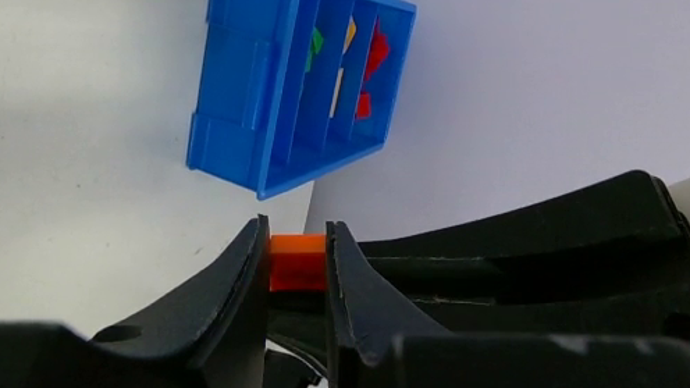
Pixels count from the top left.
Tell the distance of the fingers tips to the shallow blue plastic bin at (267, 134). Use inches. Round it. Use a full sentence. The shallow blue plastic bin lies roughly 12 inches from the fingertips.
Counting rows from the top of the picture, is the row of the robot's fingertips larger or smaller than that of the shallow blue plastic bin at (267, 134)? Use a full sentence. The row number is larger for the robot's fingertips.
